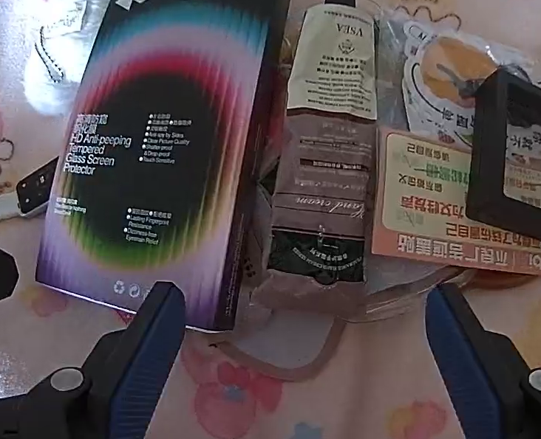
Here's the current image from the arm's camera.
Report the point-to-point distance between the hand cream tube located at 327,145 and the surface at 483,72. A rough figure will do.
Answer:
distance from the hand cream tube located at 327,145 to the surface at 483,72 is roughly 0.10 m
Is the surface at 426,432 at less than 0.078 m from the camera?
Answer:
no
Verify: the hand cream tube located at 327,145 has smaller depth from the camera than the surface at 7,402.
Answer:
no
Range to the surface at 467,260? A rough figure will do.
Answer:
The surface at 467,260 is at a depth of 0.18 m.
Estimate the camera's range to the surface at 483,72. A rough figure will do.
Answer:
The photo places the surface at 483,72 at a depth of 0.20 m.
